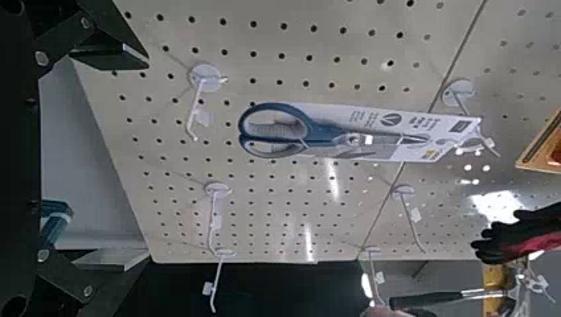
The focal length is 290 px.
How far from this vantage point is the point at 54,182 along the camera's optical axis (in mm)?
451

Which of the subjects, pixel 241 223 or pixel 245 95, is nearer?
pixel 245 95

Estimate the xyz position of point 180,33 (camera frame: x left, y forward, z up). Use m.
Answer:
(0.098, 0.275, 0.124)

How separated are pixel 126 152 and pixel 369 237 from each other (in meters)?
0.423

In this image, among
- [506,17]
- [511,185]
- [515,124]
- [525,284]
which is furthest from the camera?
[525,284]

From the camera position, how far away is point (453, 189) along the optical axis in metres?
0.446

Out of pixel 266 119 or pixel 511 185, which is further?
pixel 511 185

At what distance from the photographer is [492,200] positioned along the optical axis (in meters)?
0.470

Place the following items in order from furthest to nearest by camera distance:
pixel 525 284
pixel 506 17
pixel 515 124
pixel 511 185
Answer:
1. pixel 525 284
2. pixel 511 185
3. pixel 515 124
4. pixel 506 17

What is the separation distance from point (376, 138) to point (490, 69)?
17.4 cm

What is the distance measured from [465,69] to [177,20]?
0.991 ft

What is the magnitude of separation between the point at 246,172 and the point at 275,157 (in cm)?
13.0

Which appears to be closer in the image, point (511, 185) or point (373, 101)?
point (373, 101)

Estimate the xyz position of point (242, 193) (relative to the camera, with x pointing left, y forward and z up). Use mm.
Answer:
(59, 430, -47)

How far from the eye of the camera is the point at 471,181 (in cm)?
43.6

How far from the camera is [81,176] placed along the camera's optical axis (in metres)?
0.442

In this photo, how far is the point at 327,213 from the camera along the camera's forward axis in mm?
471

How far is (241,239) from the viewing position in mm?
511

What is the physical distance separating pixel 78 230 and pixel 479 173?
27.42 inches

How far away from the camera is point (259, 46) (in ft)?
0.939

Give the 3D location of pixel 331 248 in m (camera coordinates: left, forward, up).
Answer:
(-0.094, 0.549, -0.167)

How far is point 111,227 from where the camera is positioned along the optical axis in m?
0.534

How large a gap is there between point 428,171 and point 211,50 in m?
0.336
